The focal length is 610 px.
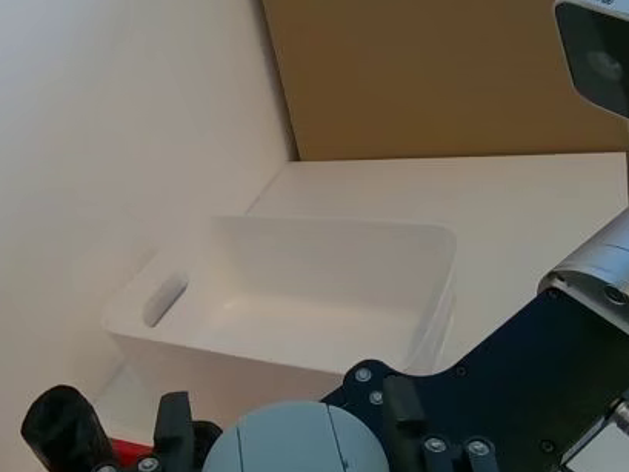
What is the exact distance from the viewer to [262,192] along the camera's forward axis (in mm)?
950

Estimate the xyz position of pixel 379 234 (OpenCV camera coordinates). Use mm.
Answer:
(61, -2, 593)

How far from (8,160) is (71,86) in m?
0.109

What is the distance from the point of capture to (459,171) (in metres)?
0.897

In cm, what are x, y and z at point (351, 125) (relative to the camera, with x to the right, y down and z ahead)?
(5.6, -17.4, 95.6)

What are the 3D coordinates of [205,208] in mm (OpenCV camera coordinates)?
(-149, -38, 814)

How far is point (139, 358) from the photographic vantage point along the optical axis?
54.0 cm

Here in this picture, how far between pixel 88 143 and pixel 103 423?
285 millimetres

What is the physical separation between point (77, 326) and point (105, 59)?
0.931ft

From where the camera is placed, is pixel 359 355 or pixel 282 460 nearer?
pixel 282 460

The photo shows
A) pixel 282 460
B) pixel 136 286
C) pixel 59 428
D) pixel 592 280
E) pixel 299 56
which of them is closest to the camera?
pixel 282 460

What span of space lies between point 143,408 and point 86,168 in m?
0.252

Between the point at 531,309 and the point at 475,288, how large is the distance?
1.515ft

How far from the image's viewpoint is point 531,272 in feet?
2.267

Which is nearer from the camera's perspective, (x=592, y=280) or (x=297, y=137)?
(x=592, y=280)

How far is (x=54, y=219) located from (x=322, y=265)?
0.896ft

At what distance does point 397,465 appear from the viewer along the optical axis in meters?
0.173

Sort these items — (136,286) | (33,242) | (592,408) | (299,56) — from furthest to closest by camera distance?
1. (299,56)
2. (136,286)
3. (33,242)
4. (592,408)

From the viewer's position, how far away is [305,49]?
0.917 meters

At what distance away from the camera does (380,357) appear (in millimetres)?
603

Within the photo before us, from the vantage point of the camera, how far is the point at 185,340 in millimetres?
651

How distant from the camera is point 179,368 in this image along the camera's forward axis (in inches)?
20.37

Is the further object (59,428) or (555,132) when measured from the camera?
(555,132)
